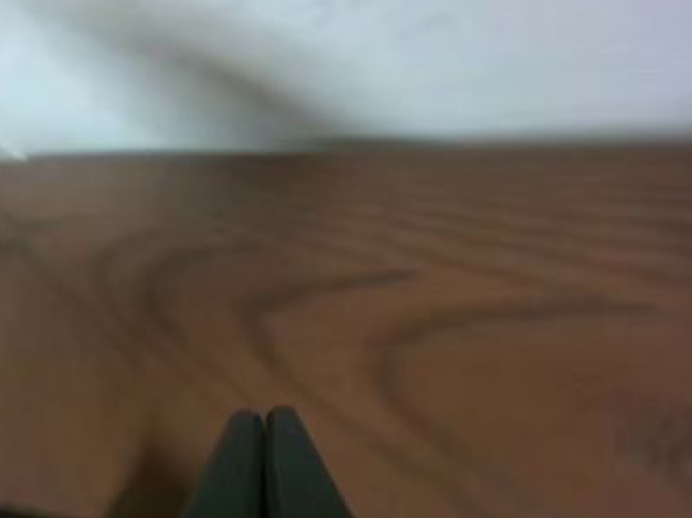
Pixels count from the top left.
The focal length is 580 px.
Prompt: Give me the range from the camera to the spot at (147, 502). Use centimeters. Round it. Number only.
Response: 30

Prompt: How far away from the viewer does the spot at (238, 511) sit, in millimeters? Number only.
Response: 64

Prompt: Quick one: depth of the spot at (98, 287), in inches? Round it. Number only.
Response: 17

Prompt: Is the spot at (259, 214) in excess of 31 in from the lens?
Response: No.

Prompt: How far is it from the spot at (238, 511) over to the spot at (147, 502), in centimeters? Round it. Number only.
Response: 27

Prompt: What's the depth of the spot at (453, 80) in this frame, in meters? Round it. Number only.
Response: 0.27

